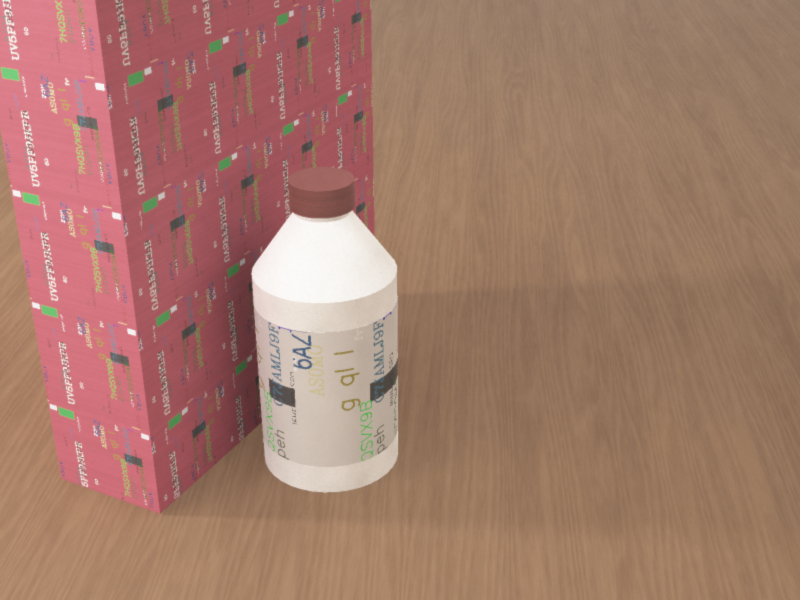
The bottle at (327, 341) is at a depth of 20.1 inches.
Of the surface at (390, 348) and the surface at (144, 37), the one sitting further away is the surface at (390, 348).
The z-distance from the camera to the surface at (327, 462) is 21.3 inches.
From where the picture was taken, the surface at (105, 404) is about 20.4 inches away.
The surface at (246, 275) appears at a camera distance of 22.0 inches.
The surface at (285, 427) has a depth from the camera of 21.2 inches.
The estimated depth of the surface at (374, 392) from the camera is 21.0 inches.
